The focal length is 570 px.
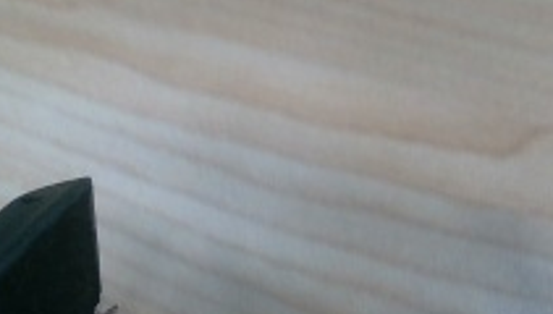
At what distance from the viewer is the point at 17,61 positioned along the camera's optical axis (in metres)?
0.157

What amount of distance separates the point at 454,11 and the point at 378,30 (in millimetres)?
23

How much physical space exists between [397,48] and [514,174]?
0.046 m

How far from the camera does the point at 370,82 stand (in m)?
0.150

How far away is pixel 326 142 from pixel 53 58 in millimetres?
79

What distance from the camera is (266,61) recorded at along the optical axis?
15.5 cm

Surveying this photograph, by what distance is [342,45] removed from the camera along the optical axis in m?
0.157

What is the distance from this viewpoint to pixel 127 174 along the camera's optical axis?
13.6 centimetres

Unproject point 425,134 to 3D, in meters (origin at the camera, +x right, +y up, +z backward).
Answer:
(0.037, 0.005, -0.140)

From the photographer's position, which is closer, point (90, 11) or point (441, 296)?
point (441, 296)

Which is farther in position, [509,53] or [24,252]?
[509,53]

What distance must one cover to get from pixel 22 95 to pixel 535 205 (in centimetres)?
13.1

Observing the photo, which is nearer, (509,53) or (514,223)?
(514,223)

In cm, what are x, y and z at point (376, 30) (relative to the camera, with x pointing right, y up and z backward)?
(2.8, 3.5, -16.0)

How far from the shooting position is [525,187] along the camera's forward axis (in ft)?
0.431

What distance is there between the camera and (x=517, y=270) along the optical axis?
0.120 m

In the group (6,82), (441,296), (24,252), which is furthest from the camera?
(6,82)

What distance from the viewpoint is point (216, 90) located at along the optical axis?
5.89 inches

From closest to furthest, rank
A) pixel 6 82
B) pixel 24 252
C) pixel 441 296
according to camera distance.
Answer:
pixel 24 252 < pixel 441 296 < pixel 6 82

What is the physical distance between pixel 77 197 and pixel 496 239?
89 millimetres

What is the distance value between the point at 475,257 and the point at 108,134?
92 mm

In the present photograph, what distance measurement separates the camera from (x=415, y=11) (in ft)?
0.536

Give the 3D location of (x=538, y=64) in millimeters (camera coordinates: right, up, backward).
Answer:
(69, 24, -152)
